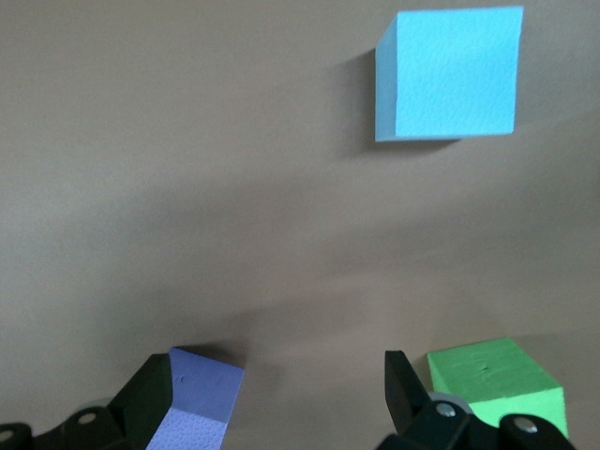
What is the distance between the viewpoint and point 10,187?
256 millimetres

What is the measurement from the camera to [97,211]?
0.258 meters

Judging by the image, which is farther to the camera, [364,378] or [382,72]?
[364,378]

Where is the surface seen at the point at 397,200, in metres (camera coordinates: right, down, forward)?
(0.065, -0.018, 0.250)

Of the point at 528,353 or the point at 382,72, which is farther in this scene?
the point at 528,353

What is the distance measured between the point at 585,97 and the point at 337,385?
26.4cm

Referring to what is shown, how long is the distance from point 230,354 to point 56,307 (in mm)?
137

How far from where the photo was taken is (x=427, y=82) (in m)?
0.180

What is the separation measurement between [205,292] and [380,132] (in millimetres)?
165

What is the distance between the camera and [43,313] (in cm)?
27.5

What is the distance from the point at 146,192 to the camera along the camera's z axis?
254mm

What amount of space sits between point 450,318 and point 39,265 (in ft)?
1.007

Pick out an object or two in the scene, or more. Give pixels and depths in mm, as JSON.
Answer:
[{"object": "green block", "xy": [497, 379], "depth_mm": 237}, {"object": "purple block", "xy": [202, 393], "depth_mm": 244}]

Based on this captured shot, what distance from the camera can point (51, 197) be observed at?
257mm

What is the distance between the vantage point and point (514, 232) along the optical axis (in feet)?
0.828

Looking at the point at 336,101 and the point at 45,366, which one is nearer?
the point at 336,101

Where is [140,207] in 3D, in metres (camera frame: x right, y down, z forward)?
(-0.115, -0.013, 0.256)

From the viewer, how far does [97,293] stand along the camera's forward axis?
270 millimetres
